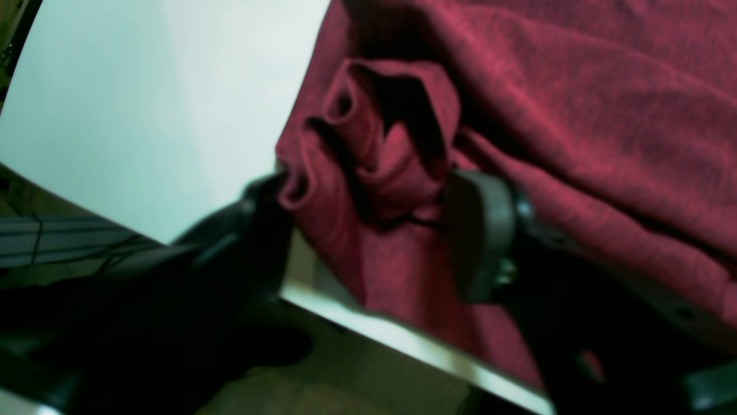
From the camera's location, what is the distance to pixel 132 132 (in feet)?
0.496

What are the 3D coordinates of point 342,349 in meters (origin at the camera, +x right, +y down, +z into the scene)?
(-0.092, 0.393, 0.886)

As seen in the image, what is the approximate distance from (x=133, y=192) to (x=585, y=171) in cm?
19.4

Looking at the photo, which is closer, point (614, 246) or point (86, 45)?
point (614, 246)

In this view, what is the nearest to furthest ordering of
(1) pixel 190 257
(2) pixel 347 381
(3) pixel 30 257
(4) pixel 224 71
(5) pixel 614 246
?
(1) pixel 190 257 < (5) pixel 614 246 < (4) pixel 224 71 < (3) pixel 30 257 < (2) pixel 347 381

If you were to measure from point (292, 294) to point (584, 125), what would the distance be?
13.1cm

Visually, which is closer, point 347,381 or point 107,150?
point 107,150

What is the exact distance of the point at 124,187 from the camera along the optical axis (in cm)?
15.2

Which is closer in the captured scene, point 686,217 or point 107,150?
point 686,217

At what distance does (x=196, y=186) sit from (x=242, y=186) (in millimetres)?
24

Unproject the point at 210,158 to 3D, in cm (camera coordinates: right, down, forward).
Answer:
(-7.5, -2.4, 14.3)

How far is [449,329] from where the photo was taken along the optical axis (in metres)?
0.113

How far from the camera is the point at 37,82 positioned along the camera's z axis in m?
0.162

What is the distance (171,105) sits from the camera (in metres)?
0.147

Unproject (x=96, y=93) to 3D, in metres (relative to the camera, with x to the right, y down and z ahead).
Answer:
(-0.140, -0.059, 0.155)

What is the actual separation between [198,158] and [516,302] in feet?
0.467

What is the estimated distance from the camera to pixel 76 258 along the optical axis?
19.33 inches

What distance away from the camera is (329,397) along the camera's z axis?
885 millimetres

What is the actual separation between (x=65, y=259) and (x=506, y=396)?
63.6cm

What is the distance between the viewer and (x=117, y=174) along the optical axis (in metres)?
0.152

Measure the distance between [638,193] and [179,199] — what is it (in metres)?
0.185

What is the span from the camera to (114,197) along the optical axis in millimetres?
152

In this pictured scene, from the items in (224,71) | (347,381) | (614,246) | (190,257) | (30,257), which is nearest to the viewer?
(190,257)
